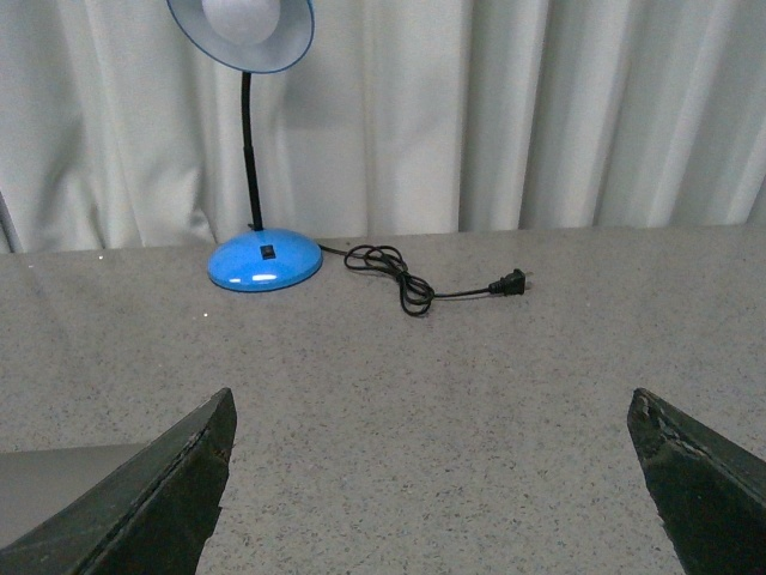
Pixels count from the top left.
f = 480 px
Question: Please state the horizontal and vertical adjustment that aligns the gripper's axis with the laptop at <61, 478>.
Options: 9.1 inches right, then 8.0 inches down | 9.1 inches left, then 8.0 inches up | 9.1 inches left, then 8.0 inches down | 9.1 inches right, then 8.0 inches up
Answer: 9.1 inches left, then 8.0 inches down

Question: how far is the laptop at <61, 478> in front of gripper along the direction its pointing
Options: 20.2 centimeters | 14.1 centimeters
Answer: 14.1 centimeters

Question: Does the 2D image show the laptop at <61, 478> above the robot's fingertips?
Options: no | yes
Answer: no

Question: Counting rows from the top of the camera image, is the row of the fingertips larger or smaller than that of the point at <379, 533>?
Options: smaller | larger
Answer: smaller

